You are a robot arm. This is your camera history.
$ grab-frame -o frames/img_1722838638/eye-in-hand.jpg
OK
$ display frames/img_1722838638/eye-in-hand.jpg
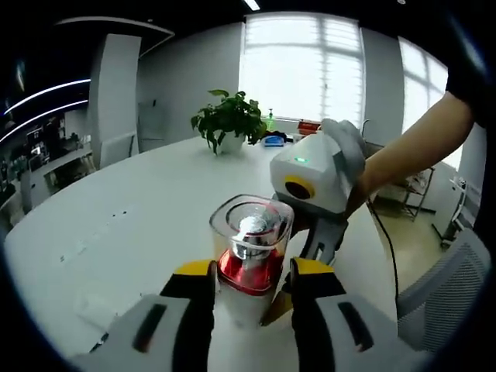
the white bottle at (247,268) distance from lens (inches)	3.0
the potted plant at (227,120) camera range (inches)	26.9
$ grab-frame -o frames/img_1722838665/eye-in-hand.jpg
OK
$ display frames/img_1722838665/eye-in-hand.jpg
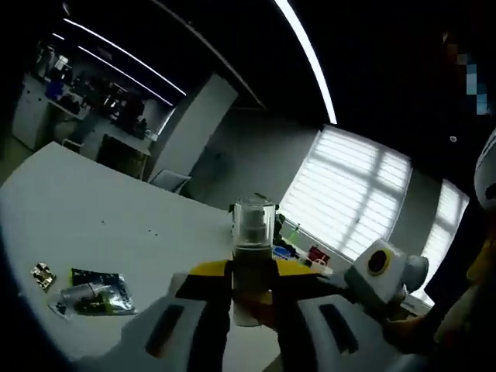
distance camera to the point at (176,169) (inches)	112.4
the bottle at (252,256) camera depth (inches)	3.9
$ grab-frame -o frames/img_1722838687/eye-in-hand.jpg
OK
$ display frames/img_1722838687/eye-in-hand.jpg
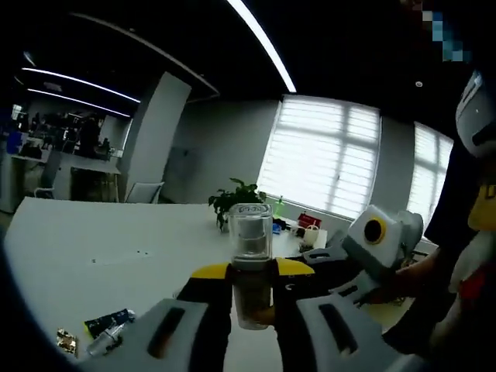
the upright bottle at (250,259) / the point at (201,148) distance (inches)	132.8
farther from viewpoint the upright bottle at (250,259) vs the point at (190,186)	point at (190,186)
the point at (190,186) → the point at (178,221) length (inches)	95.9
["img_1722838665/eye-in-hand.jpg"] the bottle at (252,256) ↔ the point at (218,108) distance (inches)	128.2
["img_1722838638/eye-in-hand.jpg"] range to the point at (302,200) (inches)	5.5
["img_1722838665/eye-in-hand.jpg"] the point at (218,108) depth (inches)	114.2
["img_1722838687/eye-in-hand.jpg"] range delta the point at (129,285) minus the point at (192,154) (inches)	-116.8
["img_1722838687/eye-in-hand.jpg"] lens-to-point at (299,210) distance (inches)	92.1
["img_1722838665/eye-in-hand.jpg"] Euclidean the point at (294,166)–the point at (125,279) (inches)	106.1
